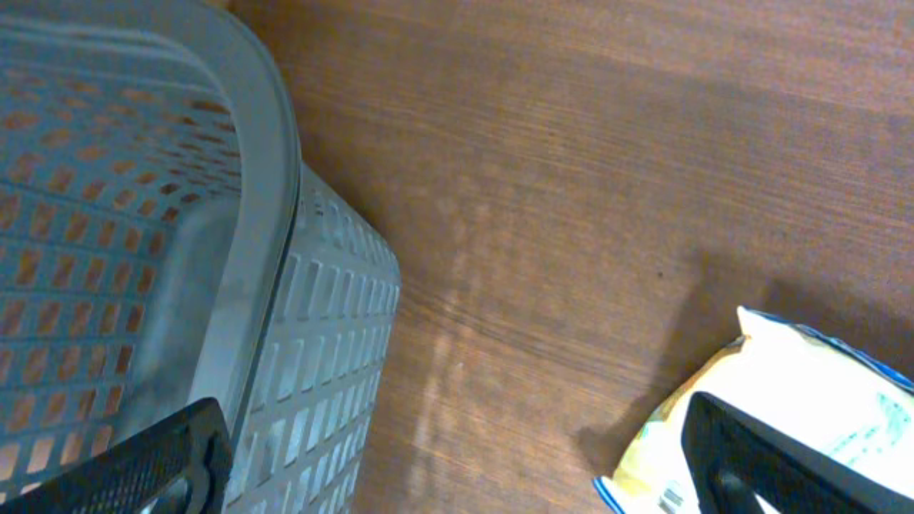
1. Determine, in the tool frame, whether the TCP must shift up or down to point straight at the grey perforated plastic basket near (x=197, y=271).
Down.
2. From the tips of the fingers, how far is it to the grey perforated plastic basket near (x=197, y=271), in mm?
Roughly 422 mm.
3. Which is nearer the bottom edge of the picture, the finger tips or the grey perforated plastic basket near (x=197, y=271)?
The finger tips.
